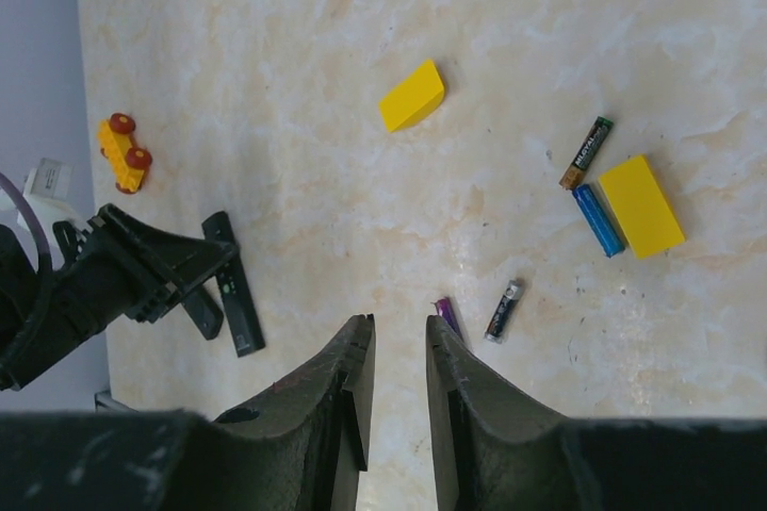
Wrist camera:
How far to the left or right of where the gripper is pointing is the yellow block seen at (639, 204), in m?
0.123m to the right

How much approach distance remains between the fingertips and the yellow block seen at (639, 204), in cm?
9.3cm

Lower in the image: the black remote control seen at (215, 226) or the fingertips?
the fingertips

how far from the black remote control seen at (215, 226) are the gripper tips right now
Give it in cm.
39.7cm

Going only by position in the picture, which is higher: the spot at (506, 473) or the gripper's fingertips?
the gripper's fingertips

